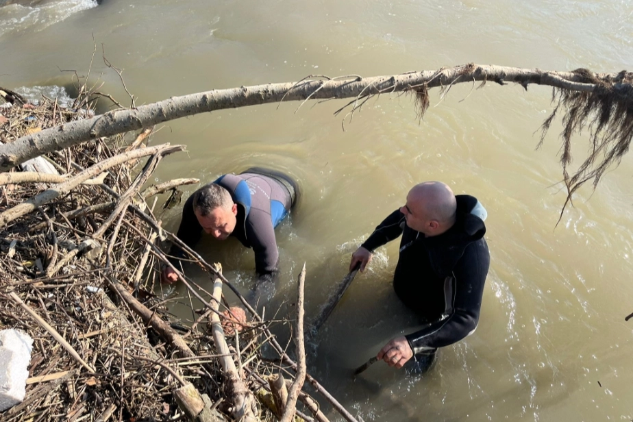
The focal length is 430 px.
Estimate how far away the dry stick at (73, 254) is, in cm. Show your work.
Opposite edges: (45, 273), (95, 240)
True size ~ 43.1 cm
Apparent size = sqrt((95 - 45)**2 + (273 - 240)**2) = 60 px
Depth = focal length * true size / apparent size = 430 * 43.1 / 60 = 308.9 cm
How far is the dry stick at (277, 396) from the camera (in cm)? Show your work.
Opposite edges: (270, 376), (280, 419)
True size ~ 23.6 cm
Apparent size = sqrt((280 - 270)**2 + (419 - 376)**2) = 44 px
Depth = focal length * true size / apparent size = 430 * 23.6 / 44 = 230.6 cm
